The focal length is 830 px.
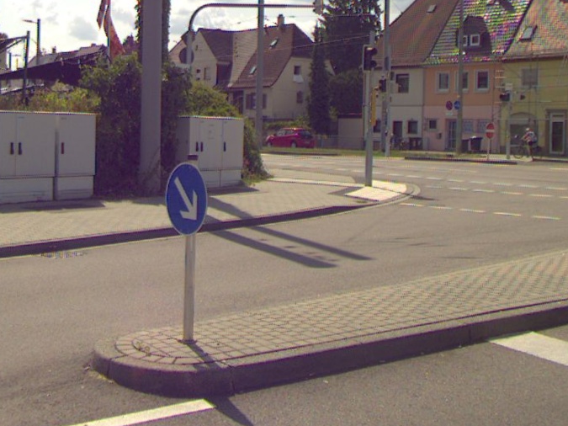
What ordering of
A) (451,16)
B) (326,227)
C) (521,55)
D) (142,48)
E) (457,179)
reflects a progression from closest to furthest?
1. (326,227)
2. (142,48)
3. (457,179)
4. (521,55)
5. (451,16)

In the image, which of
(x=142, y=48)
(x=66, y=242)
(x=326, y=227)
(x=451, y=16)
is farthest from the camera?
(x=451, y=16)

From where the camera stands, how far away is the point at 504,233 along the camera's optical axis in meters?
11.1

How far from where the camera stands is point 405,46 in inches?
2547

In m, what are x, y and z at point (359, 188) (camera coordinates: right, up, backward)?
(1.49, 0.51, -17.55)

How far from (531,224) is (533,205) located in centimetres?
292

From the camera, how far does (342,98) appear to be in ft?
249

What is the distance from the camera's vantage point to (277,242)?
10026 mm

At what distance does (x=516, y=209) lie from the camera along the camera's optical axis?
14.2m

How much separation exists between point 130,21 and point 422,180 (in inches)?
310

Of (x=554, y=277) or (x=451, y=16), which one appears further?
(x=451, y=16)

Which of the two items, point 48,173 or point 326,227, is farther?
point 48,173

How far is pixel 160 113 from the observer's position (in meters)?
16.2

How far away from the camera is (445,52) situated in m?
61.1

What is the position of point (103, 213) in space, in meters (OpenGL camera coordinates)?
(-2.60, -0.03, -11.78)

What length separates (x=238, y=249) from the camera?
940 centimetres

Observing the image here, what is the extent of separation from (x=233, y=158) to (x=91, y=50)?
157 inches

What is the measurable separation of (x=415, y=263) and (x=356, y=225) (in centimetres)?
349

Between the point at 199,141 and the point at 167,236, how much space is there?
674cm

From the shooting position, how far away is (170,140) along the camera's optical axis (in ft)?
54.6

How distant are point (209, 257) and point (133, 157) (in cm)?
865

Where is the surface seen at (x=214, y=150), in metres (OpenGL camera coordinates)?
(-1.50, 1.28, -17.69)

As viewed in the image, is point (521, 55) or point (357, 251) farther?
point (521, 55)
